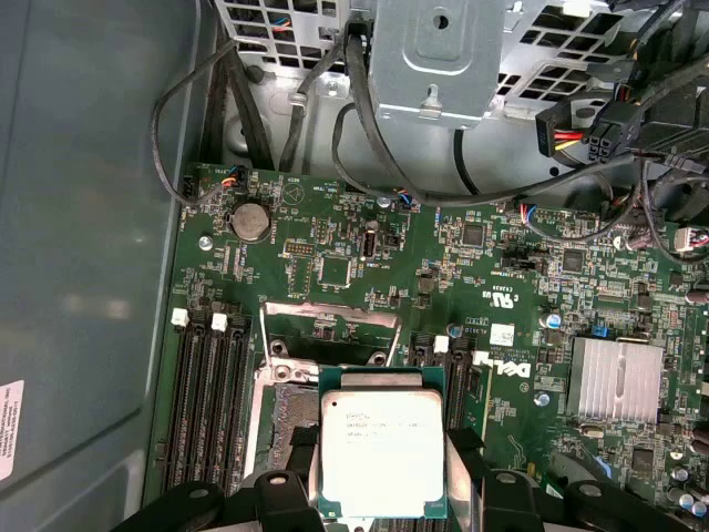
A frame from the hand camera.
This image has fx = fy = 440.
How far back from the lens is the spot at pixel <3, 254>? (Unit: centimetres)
The depth is 12.3 cm.

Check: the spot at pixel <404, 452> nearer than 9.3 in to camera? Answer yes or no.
yes

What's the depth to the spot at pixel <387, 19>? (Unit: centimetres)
16.4 cm, roughly.

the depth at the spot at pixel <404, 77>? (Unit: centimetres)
Looks like 16.4 cm.

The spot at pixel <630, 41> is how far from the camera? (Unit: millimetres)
About 189 mm from the camera.

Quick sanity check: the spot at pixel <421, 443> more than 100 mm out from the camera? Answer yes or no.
yes

